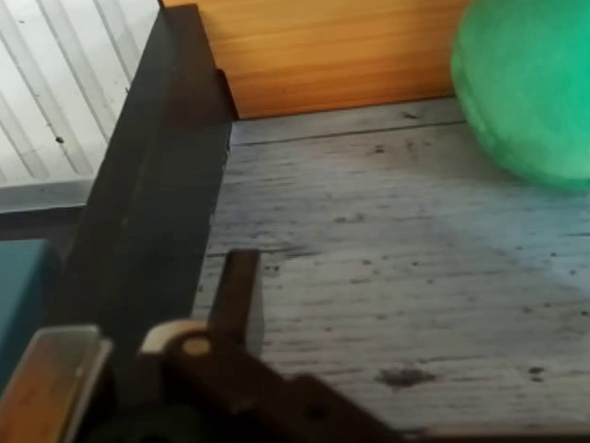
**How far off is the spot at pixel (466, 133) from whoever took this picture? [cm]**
Depth: 22.2 cm.

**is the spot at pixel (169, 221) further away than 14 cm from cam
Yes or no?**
yes

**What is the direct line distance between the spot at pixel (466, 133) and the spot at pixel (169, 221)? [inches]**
About 4.0 in, straight-line.

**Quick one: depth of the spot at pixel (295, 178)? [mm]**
About 223 mm.

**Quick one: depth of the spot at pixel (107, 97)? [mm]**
Close to 245 mm.

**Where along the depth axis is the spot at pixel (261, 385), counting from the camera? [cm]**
Roughly 9.8 cm.

